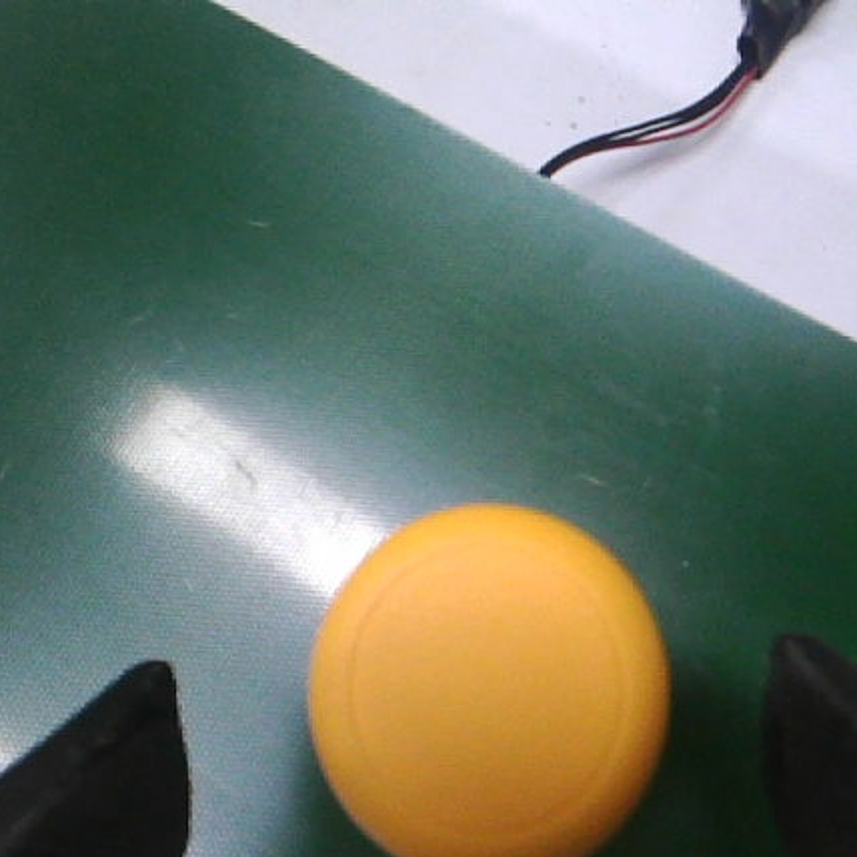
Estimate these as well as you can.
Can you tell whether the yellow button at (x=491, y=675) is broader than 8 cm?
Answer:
no
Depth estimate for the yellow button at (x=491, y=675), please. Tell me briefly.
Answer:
About 11.2 cm.
